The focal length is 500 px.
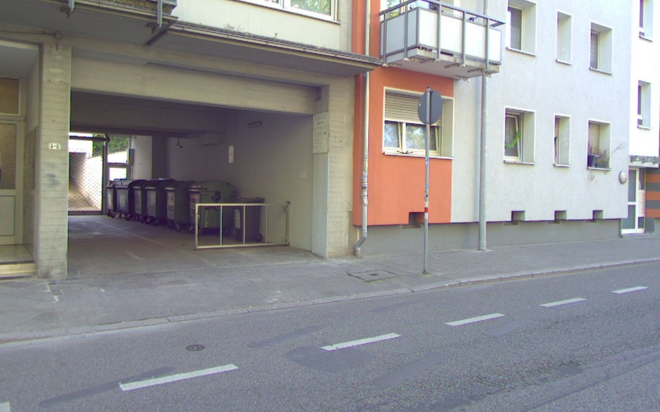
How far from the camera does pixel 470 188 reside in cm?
1251

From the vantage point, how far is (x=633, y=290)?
8.30 metres

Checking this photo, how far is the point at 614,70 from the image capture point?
1634cm

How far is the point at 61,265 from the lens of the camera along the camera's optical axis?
7216 mm

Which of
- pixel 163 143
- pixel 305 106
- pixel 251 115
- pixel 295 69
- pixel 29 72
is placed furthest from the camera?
pixel 163 143

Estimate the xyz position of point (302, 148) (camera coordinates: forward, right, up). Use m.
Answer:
(11.04, -0.62, 1.21)

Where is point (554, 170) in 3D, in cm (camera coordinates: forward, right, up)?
(1459, 609, 97)

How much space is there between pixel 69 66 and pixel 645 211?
18.4 meters

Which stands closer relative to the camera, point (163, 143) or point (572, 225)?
point (572, 225)

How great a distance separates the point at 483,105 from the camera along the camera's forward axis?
12.7 m

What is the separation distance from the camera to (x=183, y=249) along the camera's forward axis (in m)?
9.60

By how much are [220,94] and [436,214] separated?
5.61 metres

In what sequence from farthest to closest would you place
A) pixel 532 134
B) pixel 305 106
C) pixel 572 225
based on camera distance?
pixel 572 225
pixel 532 134
pixel 305 106

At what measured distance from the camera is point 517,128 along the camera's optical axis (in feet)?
46.3

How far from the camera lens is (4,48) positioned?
23.3 ft

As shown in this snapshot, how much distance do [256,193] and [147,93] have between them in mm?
4517

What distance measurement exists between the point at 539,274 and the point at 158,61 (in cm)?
778

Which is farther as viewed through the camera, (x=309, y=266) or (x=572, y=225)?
(x=572, y=225)

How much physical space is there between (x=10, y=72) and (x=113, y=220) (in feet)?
25.6

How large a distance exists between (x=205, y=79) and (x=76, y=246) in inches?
164

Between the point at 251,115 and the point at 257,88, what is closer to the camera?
the point at 257,88

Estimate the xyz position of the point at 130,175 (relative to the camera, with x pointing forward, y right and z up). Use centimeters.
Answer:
(1812, -750, 110)

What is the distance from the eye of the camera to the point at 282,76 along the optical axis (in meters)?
9.61
